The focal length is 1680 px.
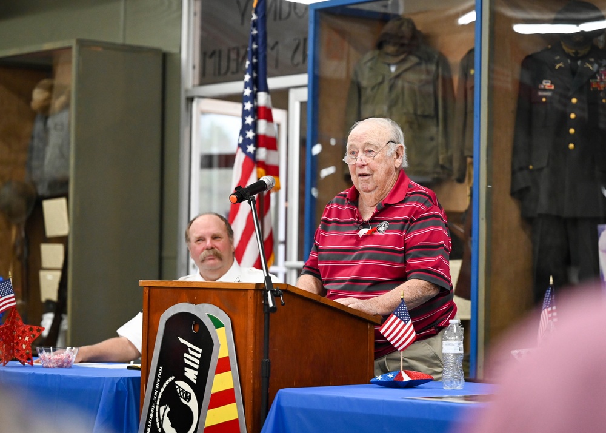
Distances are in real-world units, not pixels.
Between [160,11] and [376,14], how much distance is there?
268 centimetres

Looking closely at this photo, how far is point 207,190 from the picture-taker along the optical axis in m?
12.8

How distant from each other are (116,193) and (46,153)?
2.21 feet

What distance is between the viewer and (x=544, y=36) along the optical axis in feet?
30.6

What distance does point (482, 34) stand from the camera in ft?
30.0

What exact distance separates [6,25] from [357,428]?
1079cm

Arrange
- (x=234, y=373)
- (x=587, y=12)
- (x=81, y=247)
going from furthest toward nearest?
1. (x=81, y=247)
2. (x=587, y=12)
3. (x=234, y=373)

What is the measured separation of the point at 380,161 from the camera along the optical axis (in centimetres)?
591

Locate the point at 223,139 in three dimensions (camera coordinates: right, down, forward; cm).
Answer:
(-61, -59, 1285)

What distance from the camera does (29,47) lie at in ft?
39.4

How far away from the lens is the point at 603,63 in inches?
350

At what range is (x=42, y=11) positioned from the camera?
45.6 feet

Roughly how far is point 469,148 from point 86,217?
294 cm

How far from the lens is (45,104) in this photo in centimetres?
1232

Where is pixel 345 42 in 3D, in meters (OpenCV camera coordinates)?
(0.27, -1.11, 10.65)

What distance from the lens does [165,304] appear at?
494cm

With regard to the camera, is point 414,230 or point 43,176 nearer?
point 414,230

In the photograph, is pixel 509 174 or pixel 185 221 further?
pixel 185 221

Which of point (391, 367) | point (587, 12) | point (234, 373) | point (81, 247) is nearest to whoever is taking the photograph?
point (234, 373)

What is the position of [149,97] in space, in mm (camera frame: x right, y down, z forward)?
(-1121, -868, 12287)

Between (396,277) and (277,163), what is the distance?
489cm

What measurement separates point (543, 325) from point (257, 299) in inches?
36.6

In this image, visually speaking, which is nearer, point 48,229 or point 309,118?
point 309,118
